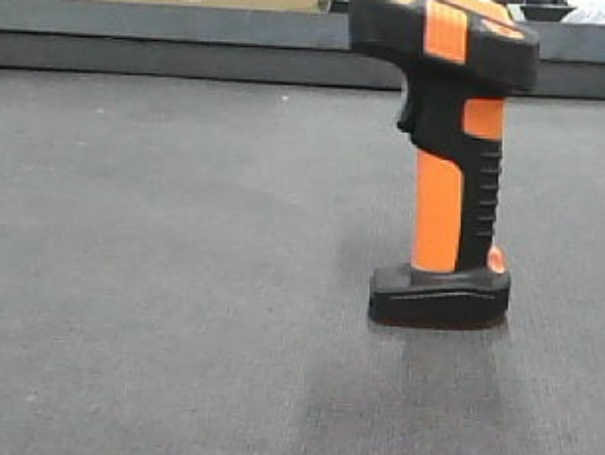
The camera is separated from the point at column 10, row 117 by 944 millimetres.
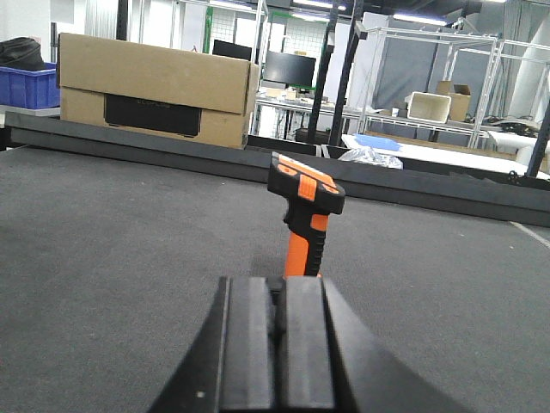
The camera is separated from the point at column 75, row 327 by 436 millimetres.
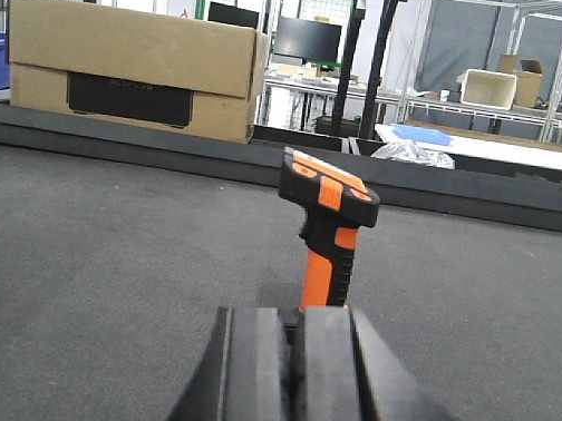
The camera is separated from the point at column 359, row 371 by 91 millimetres.
